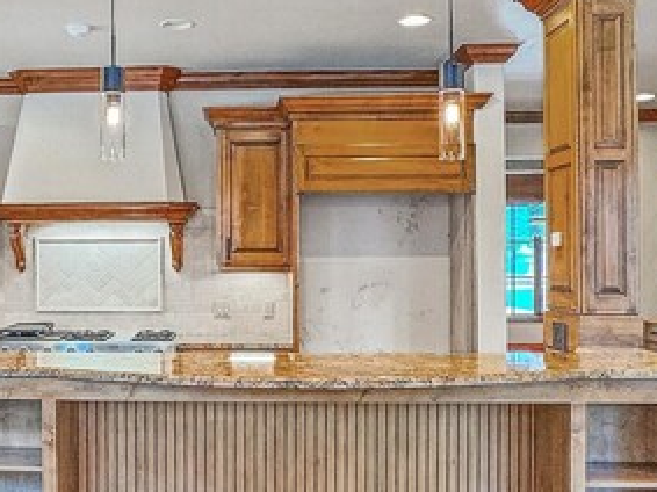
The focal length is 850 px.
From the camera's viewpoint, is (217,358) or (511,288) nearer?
(217,358)

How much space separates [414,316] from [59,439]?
3.49 meters

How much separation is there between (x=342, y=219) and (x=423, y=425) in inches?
111

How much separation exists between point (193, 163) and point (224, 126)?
0.45 m

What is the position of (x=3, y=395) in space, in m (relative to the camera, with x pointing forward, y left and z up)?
(2.78, 1.11, -0.52)

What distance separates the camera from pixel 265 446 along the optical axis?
322cm

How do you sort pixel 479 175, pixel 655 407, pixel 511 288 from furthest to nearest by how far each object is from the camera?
pixel 511 288, pixel 479 175, pixel 655 407

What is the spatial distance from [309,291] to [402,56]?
166cm

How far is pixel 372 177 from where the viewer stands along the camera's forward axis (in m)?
5.47

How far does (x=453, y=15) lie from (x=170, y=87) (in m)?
2.03

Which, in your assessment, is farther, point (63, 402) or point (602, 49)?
point (602, 49)

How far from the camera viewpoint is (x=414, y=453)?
10.8ft

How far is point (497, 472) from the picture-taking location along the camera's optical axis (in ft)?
10.9

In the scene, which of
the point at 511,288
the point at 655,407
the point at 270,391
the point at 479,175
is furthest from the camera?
the point at 511,288

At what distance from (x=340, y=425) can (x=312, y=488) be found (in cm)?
26

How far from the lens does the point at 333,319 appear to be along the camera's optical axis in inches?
234

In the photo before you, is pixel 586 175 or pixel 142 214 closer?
pixel 586 175

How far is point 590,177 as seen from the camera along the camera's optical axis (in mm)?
3631

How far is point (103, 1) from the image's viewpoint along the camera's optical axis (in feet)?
13.3

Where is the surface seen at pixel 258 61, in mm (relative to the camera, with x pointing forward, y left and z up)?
(5532, 464, 1193)

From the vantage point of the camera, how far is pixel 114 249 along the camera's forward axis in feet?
19.0

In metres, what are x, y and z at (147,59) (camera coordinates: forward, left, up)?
(5.33, 1.16, 1.19)

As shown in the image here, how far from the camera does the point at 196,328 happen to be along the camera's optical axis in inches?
229
